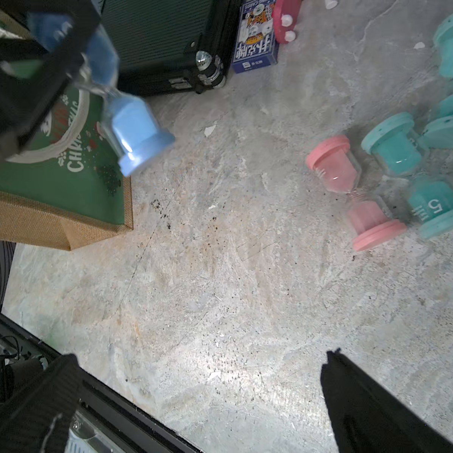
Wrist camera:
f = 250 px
For the fingertips to meet the black case at (158, 33), what sideways, vertical and forward/back shift is required? No need to be exact.
Looks like 6 cm to the left, 16 cm up and 41 cm forward.
